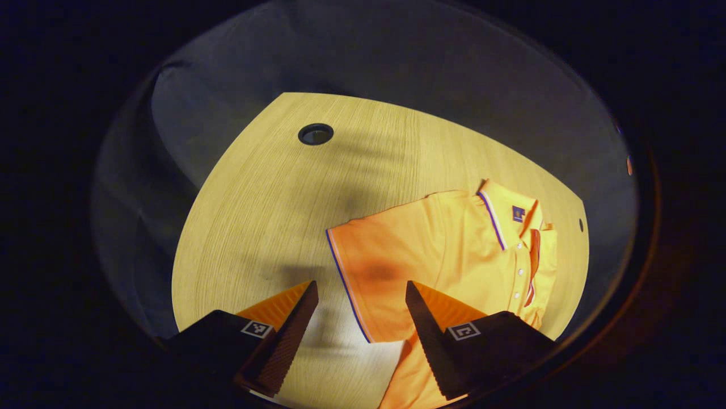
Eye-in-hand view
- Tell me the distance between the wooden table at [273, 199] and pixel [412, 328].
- Close to 245 mm.
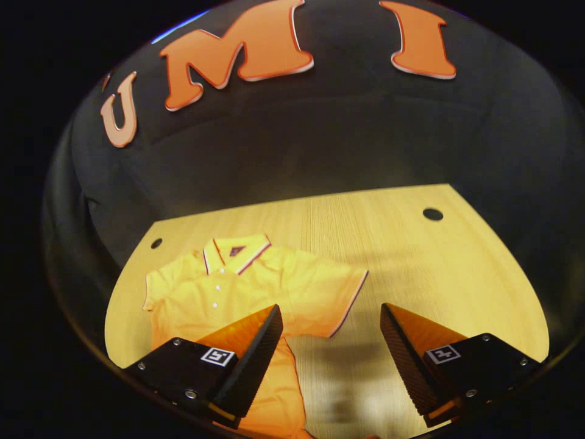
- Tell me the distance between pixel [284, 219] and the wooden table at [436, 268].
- Close to 352 mm.
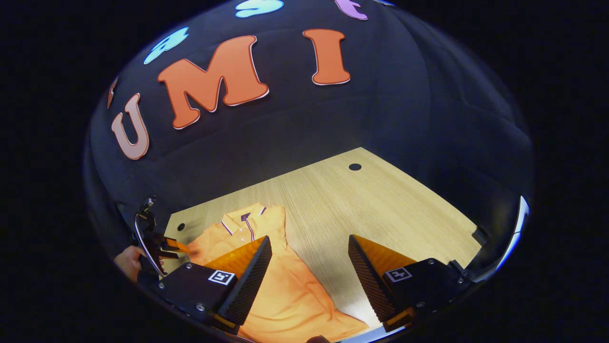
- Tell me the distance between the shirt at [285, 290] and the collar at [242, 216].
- Close to 321 mm.
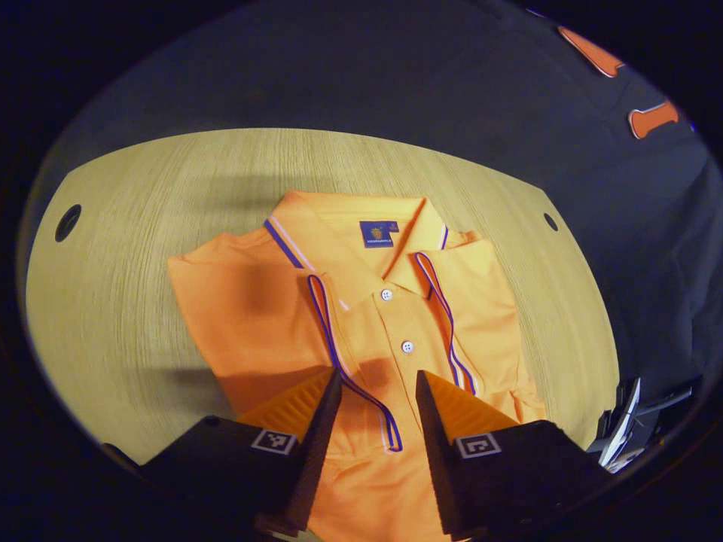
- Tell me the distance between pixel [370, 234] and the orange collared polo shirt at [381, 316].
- Close to 85 mm.
